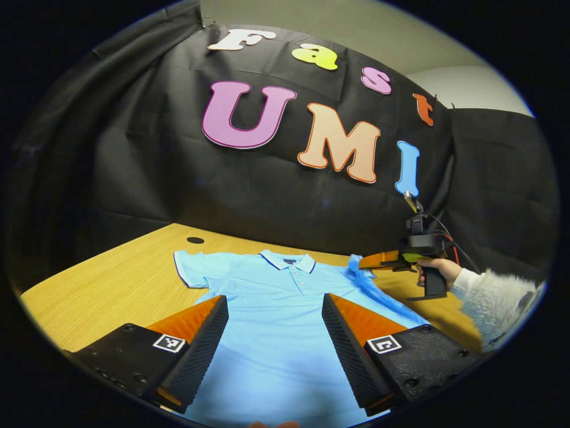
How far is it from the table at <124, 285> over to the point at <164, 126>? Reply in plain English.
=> Close to 60.4 cm.
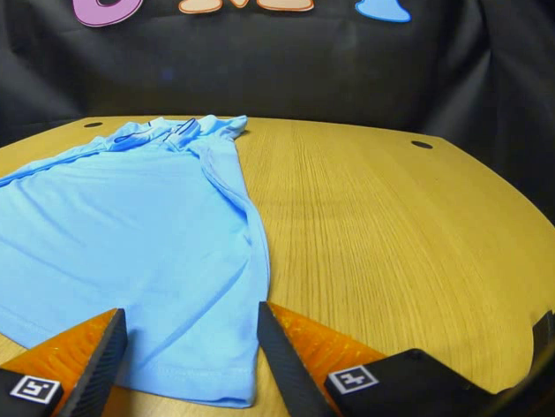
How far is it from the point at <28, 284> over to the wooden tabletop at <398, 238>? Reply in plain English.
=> Close to 31.4 cm.
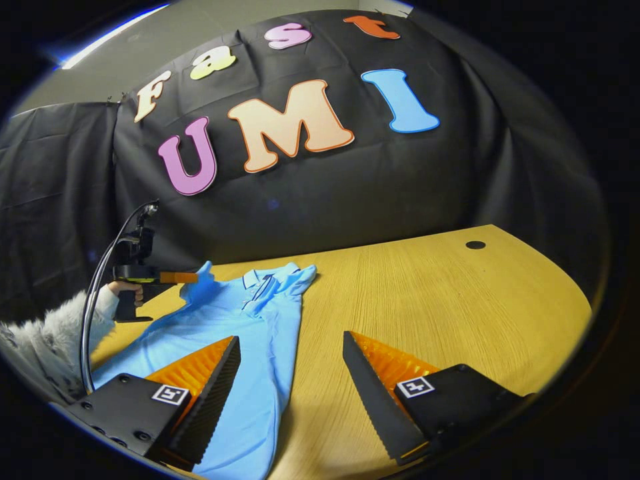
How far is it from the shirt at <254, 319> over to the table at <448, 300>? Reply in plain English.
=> Close to 34.7 cm.
